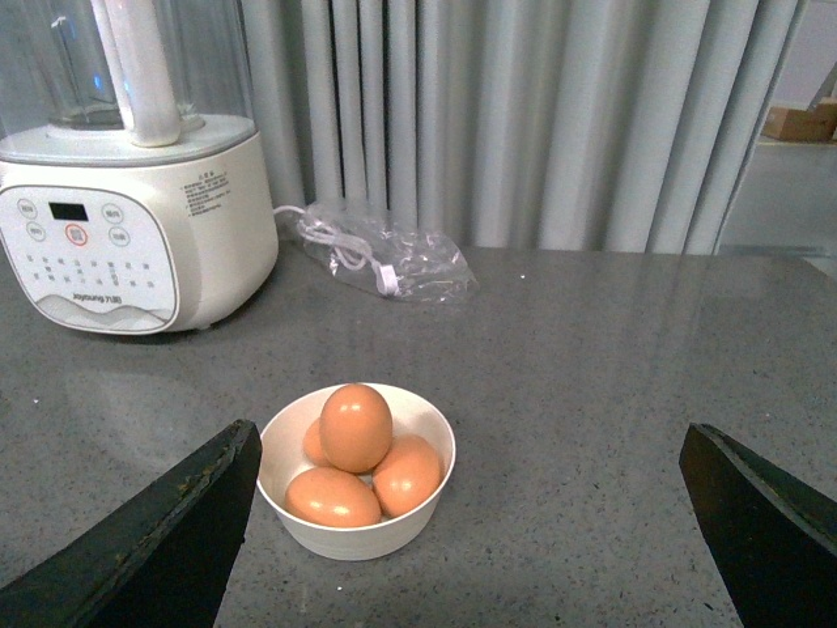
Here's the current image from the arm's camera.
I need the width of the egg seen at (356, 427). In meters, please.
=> Approximately 0.044 m
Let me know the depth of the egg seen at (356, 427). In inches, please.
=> Approximately 11.7 in
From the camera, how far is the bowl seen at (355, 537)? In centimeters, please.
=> Approximately 27.5 cm
